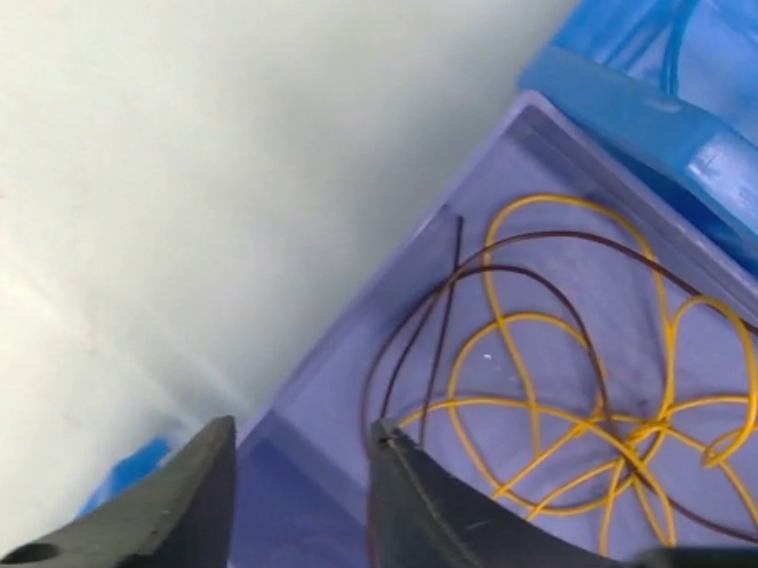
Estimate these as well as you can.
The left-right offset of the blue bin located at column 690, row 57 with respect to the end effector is 11.9 cm to the right.
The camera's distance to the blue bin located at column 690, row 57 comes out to 19.8 cm.
